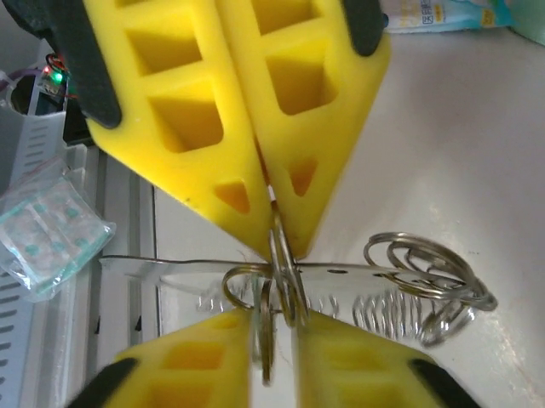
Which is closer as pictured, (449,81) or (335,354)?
(335,354)

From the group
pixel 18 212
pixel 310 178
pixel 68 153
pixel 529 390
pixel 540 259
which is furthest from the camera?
pixel 68 153

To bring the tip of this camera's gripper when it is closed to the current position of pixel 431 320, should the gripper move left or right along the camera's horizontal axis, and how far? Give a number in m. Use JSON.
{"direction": "right", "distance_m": 0.104}

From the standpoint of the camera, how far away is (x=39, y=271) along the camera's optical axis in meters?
0.245

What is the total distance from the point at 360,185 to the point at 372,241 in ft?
0.169

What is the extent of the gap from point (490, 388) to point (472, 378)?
1.0cm

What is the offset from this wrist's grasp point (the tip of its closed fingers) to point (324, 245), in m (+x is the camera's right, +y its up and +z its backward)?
(0.038, 0.003, -0.156)

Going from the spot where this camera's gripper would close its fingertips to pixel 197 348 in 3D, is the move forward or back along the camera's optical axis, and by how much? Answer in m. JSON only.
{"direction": "back", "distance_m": 0.022}

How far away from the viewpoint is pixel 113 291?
0.245m

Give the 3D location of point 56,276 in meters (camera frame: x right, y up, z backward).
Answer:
(-0.157, -0.053, -0.243)

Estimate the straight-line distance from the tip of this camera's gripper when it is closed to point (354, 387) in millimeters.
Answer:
38

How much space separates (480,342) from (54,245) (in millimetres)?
306

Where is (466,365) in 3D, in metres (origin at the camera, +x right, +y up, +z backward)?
(0.120, -0.099, -0.203)

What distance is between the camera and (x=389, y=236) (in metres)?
0.245

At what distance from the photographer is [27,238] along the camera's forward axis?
0.259 meters

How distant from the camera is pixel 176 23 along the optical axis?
54 millimetres

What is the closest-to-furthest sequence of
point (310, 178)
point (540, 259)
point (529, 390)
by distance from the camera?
point (310, 178) → point (529, 390) → point (540, 259)

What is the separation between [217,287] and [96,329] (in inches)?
3.48

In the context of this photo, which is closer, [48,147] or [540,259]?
[540,259]

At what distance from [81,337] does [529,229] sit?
32.9cm

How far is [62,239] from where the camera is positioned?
0.256 metres

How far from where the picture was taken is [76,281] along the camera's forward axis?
0.818 feet

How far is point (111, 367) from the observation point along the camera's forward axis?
6.1cm

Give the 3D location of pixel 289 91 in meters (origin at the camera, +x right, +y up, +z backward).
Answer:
(0.004, 0.021, -0.061)

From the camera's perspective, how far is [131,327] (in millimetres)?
231

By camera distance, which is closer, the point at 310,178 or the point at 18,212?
the point at 310,178

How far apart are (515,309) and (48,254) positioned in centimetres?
33.1
